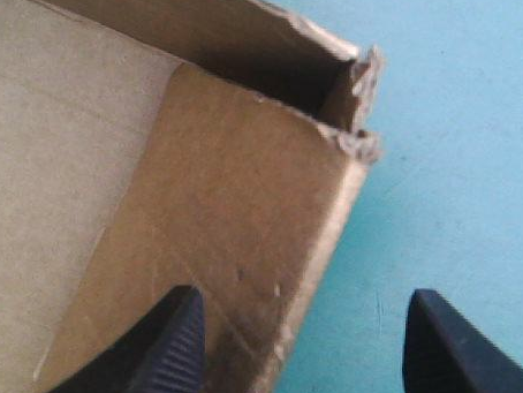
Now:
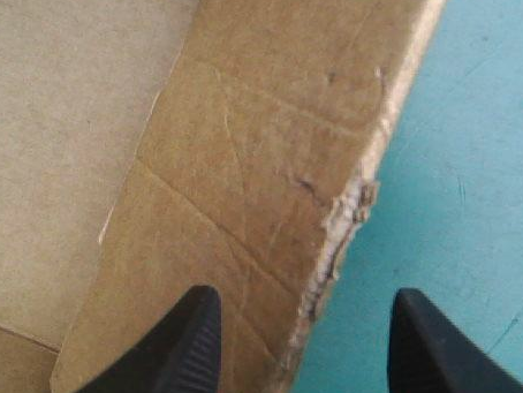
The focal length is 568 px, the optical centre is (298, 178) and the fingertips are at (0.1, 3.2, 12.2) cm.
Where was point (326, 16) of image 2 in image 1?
[243, 205]
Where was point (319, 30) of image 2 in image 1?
[236, 217]
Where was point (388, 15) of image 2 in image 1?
[290, 230]
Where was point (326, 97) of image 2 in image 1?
[234, 295]
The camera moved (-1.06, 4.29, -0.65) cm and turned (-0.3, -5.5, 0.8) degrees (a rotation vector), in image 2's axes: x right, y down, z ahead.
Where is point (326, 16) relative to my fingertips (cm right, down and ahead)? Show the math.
Match in image 1: (243, 205)
Lens distortion: small
Without the rotation = (243, 205) rotated by (0.3, 5.5, -0.8) degrees = (298, 202)
Shift in y = 202 - 16 = 186 px
Pixels from centre = 202 - 178 = 24 px
Depth = (focal length * move down - pixels from centre * move ahead) / shift = (568 * 4.29 - 24 * (-0.65)) / 186 = (2436.72 - (-15.6)) / 186 = 2452.32 / 186 = 13.2 cm
Right of the camera = (x - centre x) * depth / focal length = (326 - 298) * 13.2 / 568 = 0.7 cm
Down from the camera = (y - centre y) * depth / focal length = (16 - 178) * 13.2 / 568 = -3.8 cm
Offset = (right, down, depth) - fingertips = (0.7, -3.8, 13.2) - (0.1, 3.2, 12.2) = (0.6, -7.0, 1.0) cm
Is that point where the fingertips would close? no
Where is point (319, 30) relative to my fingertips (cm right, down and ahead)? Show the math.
Match in image 1: (236, 217)
Lens distortion: small
Without the rotation = (236, 217) rotated by (0.3, 5.5, -0.8) degrees = (291, 214)
Shift in y = 214 - 30 = 184 px
Pixels from centre = 214 - 178 = 36 px
Depth = (focal length * move down - pixels from centre * move ahead) / shift = (568 * 4.29 - 36 * (-0.65)) / 184 = (2436.72 - (-23.4)) / 184 = 2460.12 / 184 = 13.4 cm
Right of the camera = (x - centre x) * depth / focal length = (319 - 298) * 13.4 / 568 = 0.5 cm
Down from the camera = (y - centre y) * depth / focal length = (30 - 178) * 13.4 / 568 = -3.5 cm
Offset = (right, down, depth) - fingertips = (0.5, -3.5, 13.4) - (0.1, 3.2, 12.2) = (0.4, -6.7, 1.2) cm
Is that point where the fingertips would close? no
